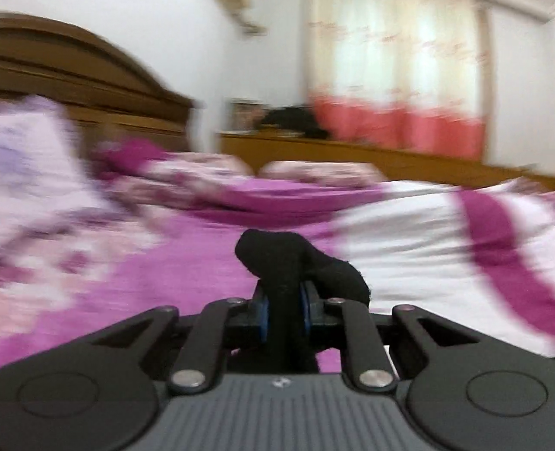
| distance camera to the spot at pixel (188, 249) | 58 centimetres |
| viewer distance to the spot at pixel (499, 137) | 237 centimetres |
| the spot at pixel (126, 392) z-depth | 5 centimetres |
| straight-line distance the spot at pixel (323, 166) to the spot at pixel (499, 137) | 242 centimetres |
| point-to-point distance the spot at pixel (294, 109)–the spot at pixel (305, 194) | 198 centimetres |
| nearest pick (the spot at pixel (323, 166), the spot at pixel (483, 32)) | The spot at pixel (323, 166) |
| the spot at pixel (305, 194) range from camera | 81 centimetres |
